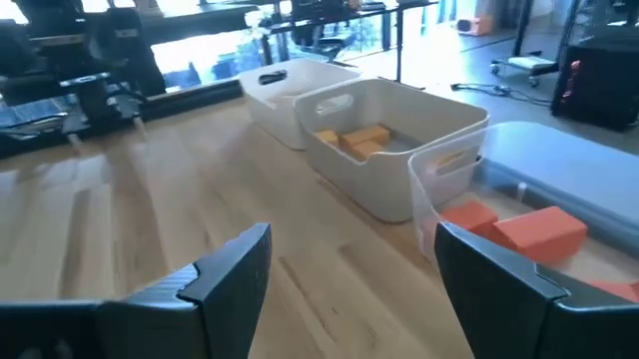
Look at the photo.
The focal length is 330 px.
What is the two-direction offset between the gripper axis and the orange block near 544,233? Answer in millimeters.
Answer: Move 151 mm right and 65 mm down.
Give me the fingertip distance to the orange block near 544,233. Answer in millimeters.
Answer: My estimate: 199 mm.
